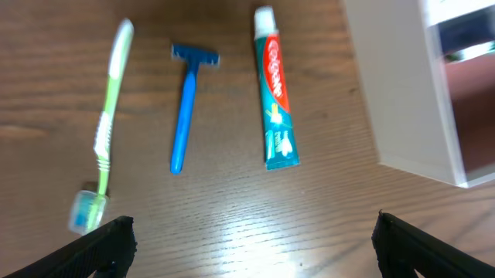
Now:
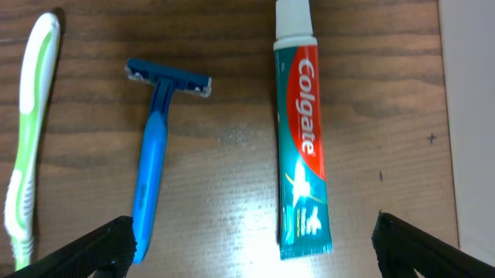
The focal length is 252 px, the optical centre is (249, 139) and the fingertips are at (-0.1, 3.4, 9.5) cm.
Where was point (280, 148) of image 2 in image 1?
[262, 95]
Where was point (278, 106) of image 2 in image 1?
[259, 70]
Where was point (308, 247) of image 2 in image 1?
[284, 161]
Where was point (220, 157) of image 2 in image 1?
[226, 105]
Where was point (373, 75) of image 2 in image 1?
[312, 54]
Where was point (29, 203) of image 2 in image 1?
[110, 136]
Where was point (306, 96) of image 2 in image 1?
[275, 60]
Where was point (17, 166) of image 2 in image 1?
[105, 111]
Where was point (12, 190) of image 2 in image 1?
[102, 126]
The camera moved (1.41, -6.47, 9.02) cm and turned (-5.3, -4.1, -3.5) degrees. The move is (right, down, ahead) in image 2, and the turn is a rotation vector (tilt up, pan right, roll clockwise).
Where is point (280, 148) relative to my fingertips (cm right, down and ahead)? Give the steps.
Match in image 1: (262, 95)
Lens distortion: small
Corrected for the turn = (262, 95) rotated by (5.3, 4.1, 3.5) degrees = (284, 72)
Parallax in y = 72 − 148 = -76 px
Pixels from centre = 72 − 139 = -67 px
Depth = (focal length × move down − pixels from centre × move ahead) / parallax = (252 × (-6.47) − (-67) × 9.02) / (-76) = (-1630.44 − (-604.34)) / (-76) = -1026.1 / (-76) = 13.5 cm
Right of the camera = (x − centre x) × depth / focal length = (280 − 249) × 13.5 / 252 = 1.7 cm
Down from the camera = (y − centre y) × depth / focal length = (148 − 139) × 13.5 / 252 = 0.5 cm
From the fingertips = (right, down, depth) − fingertips = (1.7, 0.5, 13.5) − (-0.1, 3.4, 9.5) = (1.8, -2.9, 4.0) cm
If I closed now, would that point be between the fingertips? no
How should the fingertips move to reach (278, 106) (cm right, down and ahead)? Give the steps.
Match in image 1: (259, 70)
Lens distortion: small
Corrected for the turn = (259, 70) rotated by (5.3, 4.1, 3.5) degrees = (283, 45)
Parallax in y = 45 − 106 = -61 px
Pixels from centre = 45 − 139 = -94 px
Depth = (focal length × move down − pixels from centre × move ahead) / parallax = (252 × (-6.47) − (-94) × 9.02) / (-61) = (-1630.44 − (-847.88)) / (-61) = -782.56 / (-61) = 12.8 cm
Right of the camera = (x − centre x) × depth / focal length = (278 − 249) × 12.8 / 252 = 1.5 cm
Down from the camera = (y − centre y) × depth / focal length = (106 − 139) × 12.8 / 252 = -1.7 cm
From the fingertips = (right, down, depth) − fingertips = (1.5, -1.7, 12.8) − (-0.1, 3.4, 9.5) = (1.6, -5.1, 3.3) cm
If I closed now, would that point be between the fingertips? no
